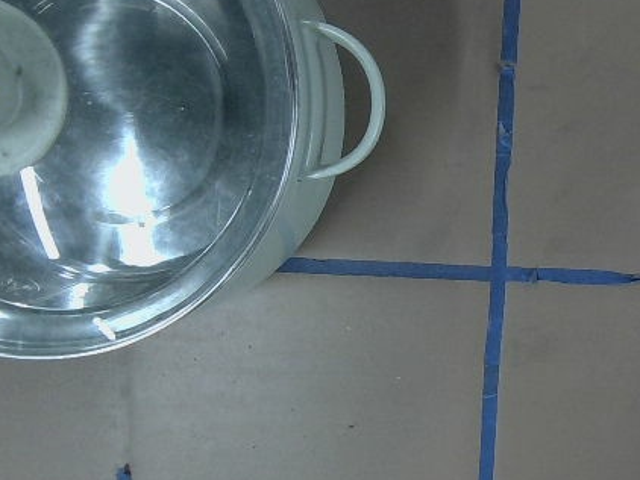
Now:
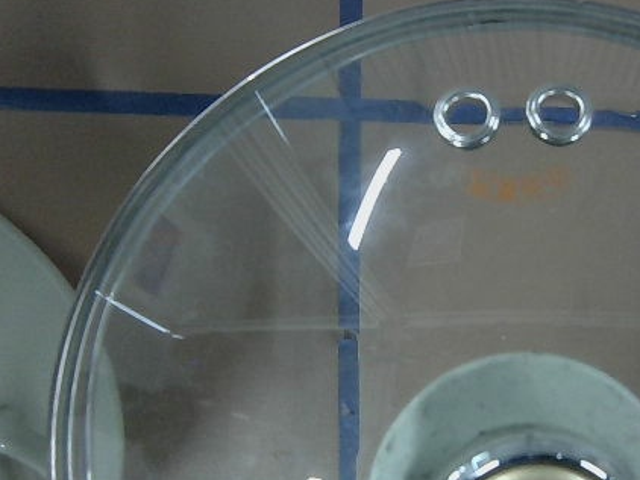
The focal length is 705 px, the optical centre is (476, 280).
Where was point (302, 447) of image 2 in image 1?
[466, 161]
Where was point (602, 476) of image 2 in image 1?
out of view
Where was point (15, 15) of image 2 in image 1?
out of view
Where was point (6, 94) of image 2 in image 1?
out of view
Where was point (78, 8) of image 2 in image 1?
out of view
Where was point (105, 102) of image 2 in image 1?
out of view
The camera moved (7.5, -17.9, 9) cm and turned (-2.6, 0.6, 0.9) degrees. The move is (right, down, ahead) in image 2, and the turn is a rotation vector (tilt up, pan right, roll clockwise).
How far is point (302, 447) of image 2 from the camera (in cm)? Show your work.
In image 1: (466, 161)
Lens distortion: small
Corrected for the turn = (466, 161) rotated by (2.6, -0.6, -0.9) degrees = (456, 128)
Parallax in y = 128 − 447 = -319 px
Pixels from centre = 128 − 280 = -152 px
Depth = (focal length × move down − pixels from centre × move ahead) ÷ parallax = (705 × (-17.9) − (-152) × 9) ÷ (-319) = (-12619.5 − (-1368)) ÷ (-319) = -11251.5 ÷ (-319) = 35.3 cm
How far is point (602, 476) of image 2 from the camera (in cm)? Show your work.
In image 1: out of view, so can't triangulate
Depth ≈ 13.2 cm
